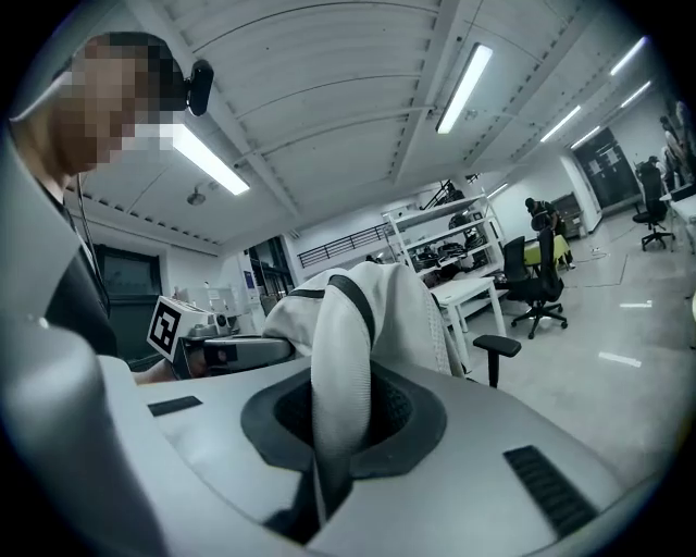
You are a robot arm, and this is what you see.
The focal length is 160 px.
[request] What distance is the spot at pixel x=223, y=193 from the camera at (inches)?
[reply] ~71.3 inches.
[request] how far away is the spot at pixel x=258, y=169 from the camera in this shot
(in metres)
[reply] ~1.525 metres.
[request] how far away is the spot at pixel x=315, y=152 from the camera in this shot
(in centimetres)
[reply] ~184.8 centimetres.
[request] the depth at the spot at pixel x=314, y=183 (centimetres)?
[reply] ~246.0 centimetres.
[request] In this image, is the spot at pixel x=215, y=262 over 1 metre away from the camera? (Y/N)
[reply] Y.
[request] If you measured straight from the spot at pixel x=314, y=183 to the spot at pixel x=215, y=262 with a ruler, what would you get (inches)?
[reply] ~102.3 inches.
